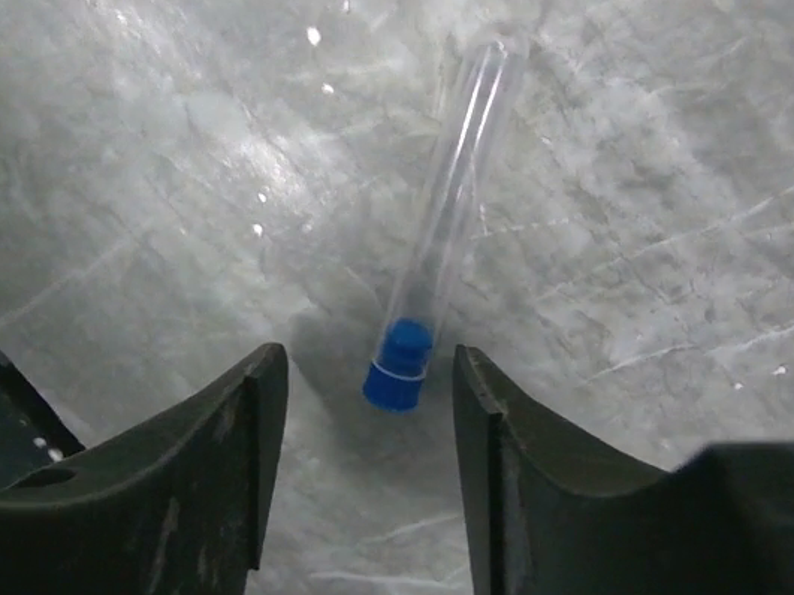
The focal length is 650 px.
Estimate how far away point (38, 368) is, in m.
0.172
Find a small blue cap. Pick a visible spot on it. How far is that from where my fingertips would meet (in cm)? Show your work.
Where the fingertips would meet: at (369, 362), depth ≈ 14.9 cm
Small blue cap: at (398, 370), depth ≈ 15.2 cm
Ahead = object depth − fingertip depth = 15.2 − 14.9 = 0.3 cm
Right of the fingertips ≈ 0.7 cm
Down from the fingertips ≈ 0.2 cm
Distance = √(ahead² + right² + down²) = √(0.3² + 0.7² + 0.2²) = 0.8 cm
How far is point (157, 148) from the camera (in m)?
0.148
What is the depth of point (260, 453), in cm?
13.2
